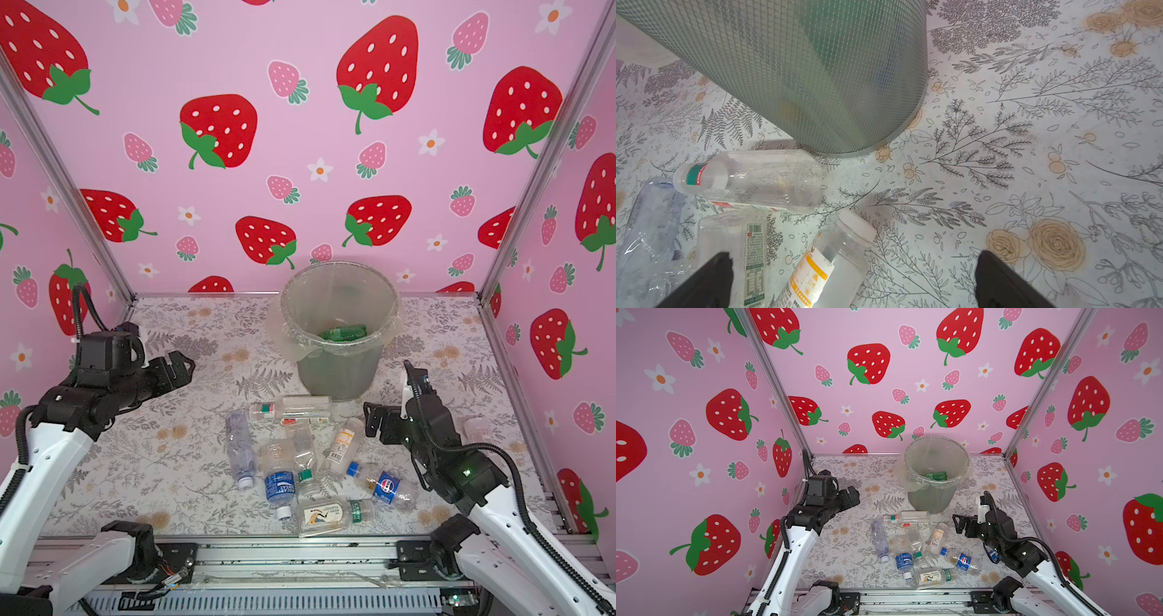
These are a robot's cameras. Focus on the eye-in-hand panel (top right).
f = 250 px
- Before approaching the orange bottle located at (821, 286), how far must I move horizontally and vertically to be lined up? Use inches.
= 1.1 to the left; 4.7 down
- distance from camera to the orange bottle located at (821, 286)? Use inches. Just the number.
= 8.4
